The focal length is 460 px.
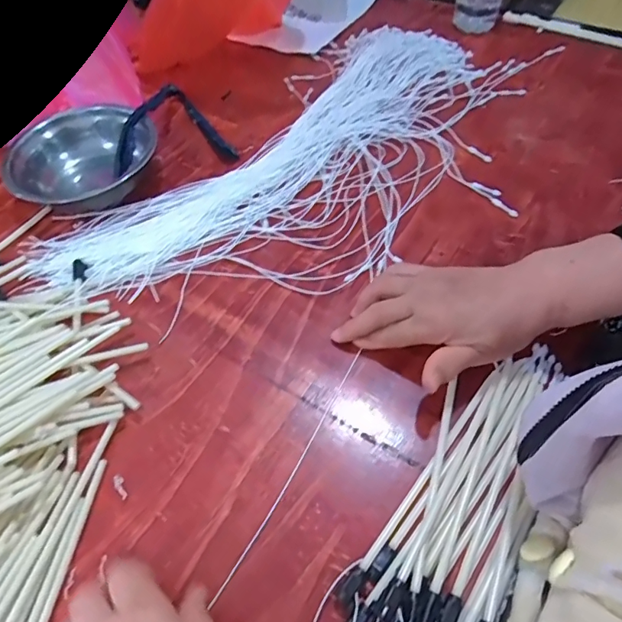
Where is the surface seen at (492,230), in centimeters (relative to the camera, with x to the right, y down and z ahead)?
(18.7, -8.3, 47.7)

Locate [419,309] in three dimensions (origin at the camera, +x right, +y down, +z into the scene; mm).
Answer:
(83, -1, 354)

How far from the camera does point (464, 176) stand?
20.46 inches

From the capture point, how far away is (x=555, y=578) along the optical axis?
0.753 feet

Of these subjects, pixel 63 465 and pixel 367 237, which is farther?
pixel 367 237

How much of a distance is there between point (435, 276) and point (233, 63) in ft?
1.705

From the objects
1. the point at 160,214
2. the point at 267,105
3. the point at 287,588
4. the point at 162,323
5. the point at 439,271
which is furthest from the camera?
the point at 267,105

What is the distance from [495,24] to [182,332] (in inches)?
27.65

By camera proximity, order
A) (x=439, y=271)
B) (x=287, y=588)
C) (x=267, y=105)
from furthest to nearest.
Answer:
(x=267, y=105) > (x=439, y=271) > (x=287, y=588)

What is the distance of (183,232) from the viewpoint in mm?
485

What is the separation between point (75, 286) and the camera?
0.450 meters

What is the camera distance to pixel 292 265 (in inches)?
18.43

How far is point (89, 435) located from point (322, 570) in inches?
8.29

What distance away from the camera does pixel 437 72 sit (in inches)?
24.94

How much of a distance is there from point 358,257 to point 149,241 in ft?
0.711

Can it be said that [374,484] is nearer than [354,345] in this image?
Yes

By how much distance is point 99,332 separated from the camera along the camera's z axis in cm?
40.3

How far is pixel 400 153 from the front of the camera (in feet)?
1.798

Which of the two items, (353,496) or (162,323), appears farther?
(162,323)

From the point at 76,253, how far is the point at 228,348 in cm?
19.9

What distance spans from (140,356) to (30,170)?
0.922 ft

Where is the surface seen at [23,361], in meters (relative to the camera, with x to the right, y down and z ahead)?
(-0.234, 0.041, 0.376)

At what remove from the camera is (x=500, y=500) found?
324 mm
